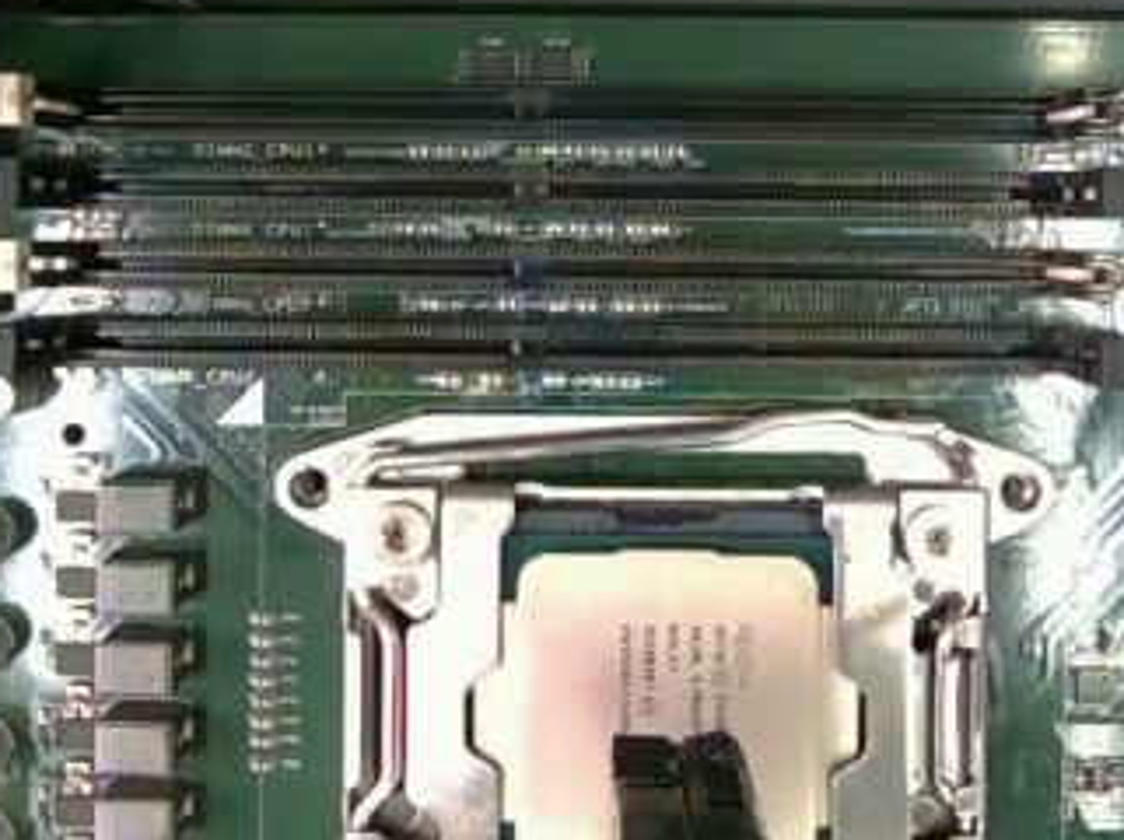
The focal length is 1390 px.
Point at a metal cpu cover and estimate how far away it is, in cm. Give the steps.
Location: (824, 638)
Opposite edges: (349, 661), (983, 680)
Apparent span = √((983 - 349)² + (680 - 661)²) = 634 px
Physical span ≈ 8.2 cm
Depth = focal length × physical span / apparent span = 1390 × 8.2 / 634 = 18.0 cm
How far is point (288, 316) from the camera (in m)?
0.184
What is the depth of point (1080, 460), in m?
0.184
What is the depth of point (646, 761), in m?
0.155
